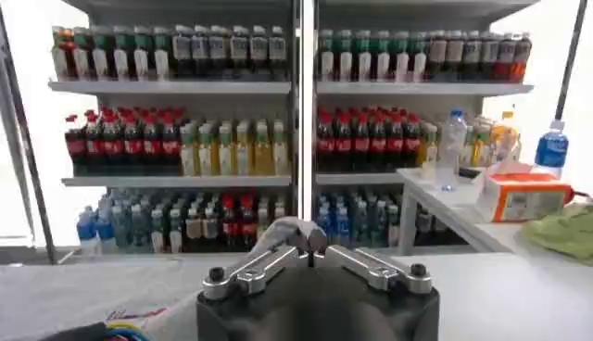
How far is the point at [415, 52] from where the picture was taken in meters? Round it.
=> 1.2 metres
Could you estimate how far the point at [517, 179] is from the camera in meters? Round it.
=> 0.7 metres
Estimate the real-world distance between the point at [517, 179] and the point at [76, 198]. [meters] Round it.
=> 2.2 metres
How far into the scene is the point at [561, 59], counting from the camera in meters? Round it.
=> 1.7 metres
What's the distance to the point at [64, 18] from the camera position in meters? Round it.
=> 1.6 metres
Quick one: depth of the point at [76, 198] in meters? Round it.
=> 1.9 metres
